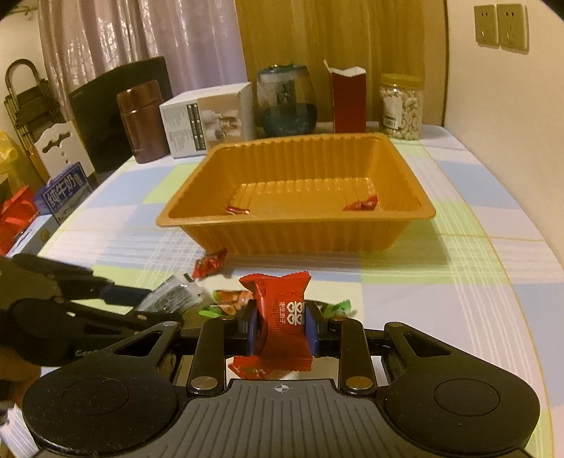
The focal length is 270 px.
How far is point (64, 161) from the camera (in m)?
1.027
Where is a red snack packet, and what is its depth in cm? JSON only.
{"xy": [210, 264], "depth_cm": 26.7}
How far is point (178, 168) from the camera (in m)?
0.509
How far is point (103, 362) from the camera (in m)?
0.056
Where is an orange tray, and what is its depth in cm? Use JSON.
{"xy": [296, 185], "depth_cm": 39.0}
